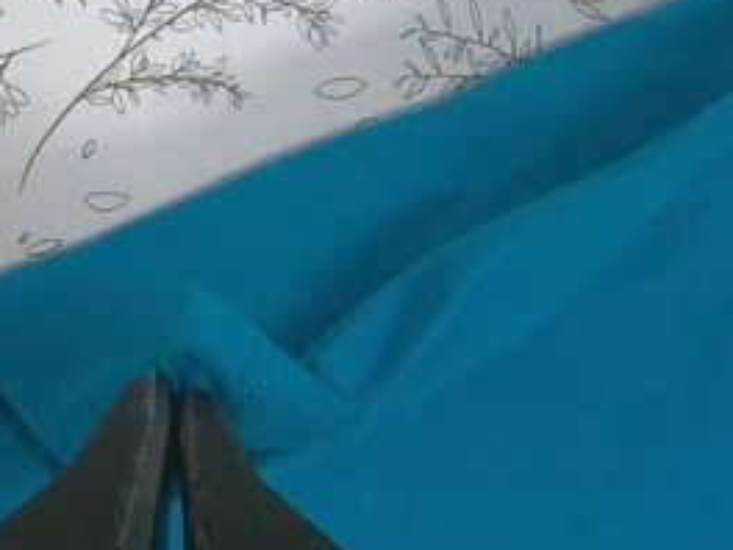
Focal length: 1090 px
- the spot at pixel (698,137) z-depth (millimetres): 263
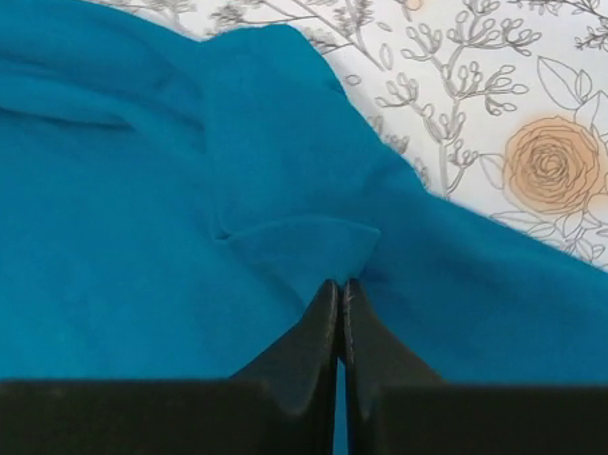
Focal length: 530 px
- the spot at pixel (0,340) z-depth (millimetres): 246
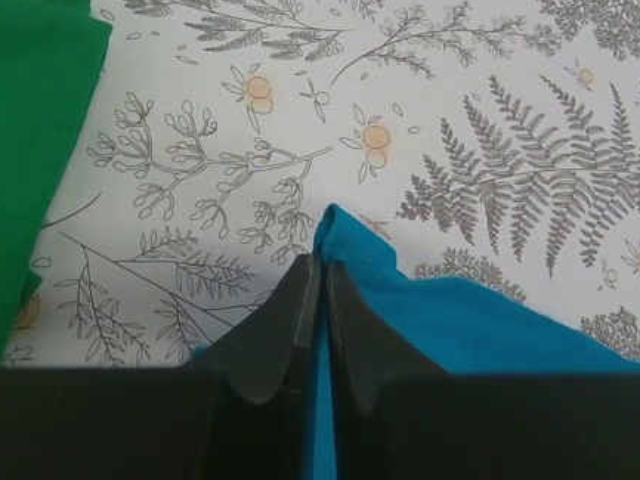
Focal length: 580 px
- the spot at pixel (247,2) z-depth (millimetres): 257
